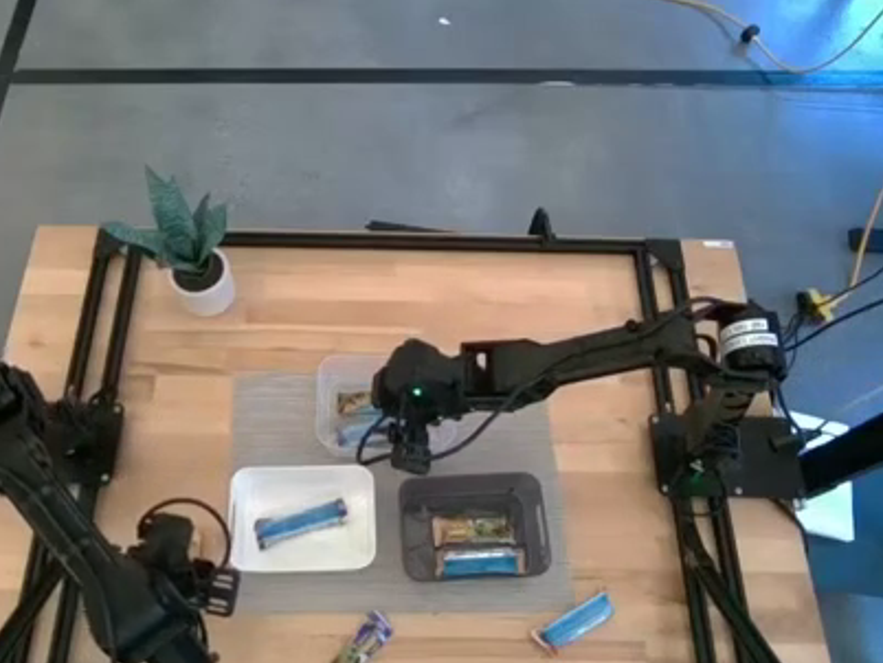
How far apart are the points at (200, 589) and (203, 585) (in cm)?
0.6
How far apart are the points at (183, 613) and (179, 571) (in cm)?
10.5
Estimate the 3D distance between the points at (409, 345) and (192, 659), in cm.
41.5
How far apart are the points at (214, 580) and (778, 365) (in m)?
0.660
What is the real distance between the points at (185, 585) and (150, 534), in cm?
7.9
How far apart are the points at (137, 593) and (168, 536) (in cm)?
15.7
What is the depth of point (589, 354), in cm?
74.5
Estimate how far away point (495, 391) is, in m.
0.796
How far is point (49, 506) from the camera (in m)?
0.639
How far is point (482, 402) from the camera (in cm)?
80.5
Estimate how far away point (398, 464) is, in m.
0.895
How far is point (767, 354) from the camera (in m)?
0.681
